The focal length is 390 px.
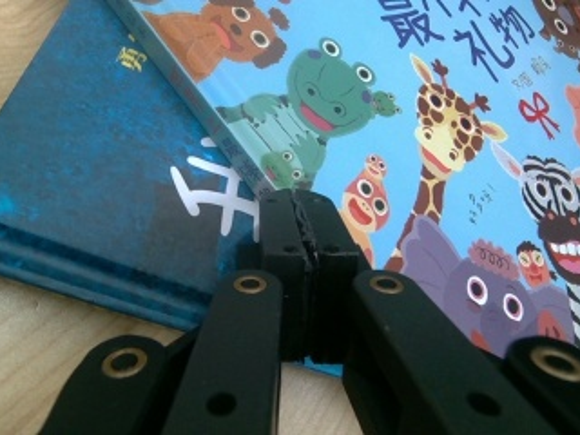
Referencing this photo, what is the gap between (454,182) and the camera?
0.462 feet

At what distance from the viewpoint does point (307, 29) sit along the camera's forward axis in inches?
5.18

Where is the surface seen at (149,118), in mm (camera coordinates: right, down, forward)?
(-39, -28, 106)

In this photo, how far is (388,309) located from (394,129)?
0.08 metres

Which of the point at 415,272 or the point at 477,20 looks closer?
the point at 415,272

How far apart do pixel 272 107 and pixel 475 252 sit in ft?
0.27

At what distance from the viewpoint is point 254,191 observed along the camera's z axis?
11.3 centimetres

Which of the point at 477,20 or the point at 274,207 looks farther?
the point at 477,20

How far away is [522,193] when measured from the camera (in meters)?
0.16

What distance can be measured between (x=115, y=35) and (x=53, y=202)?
5.3 centimetres

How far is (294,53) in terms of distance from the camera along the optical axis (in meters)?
0.13

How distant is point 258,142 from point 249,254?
0.106ft

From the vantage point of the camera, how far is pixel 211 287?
0.10 m

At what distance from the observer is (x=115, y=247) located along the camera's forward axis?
92 millimetres

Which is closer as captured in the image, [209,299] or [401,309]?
[401,309]

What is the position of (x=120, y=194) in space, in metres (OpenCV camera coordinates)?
(-0.043, -0.006, 0.096)

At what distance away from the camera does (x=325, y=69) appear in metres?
0.13
